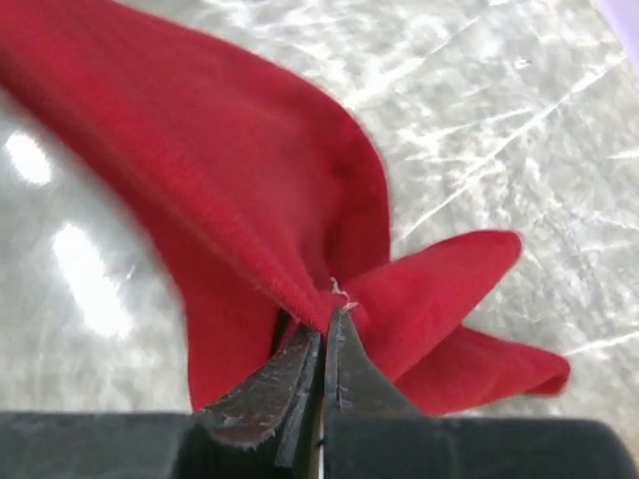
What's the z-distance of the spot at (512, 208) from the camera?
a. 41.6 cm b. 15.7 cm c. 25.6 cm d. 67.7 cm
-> a. 41.6 cm
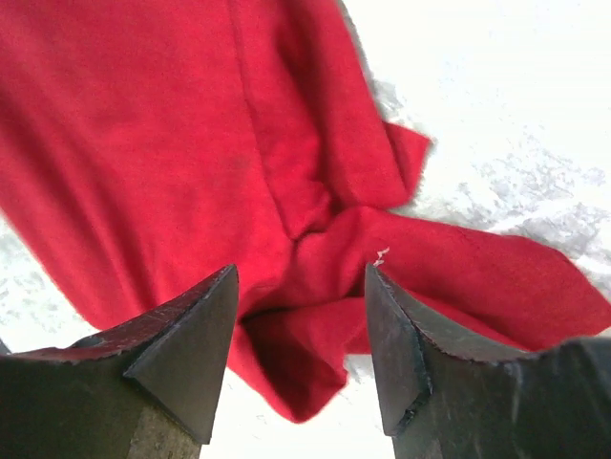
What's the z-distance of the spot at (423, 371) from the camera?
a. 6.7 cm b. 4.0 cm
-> a. 6.7 cm
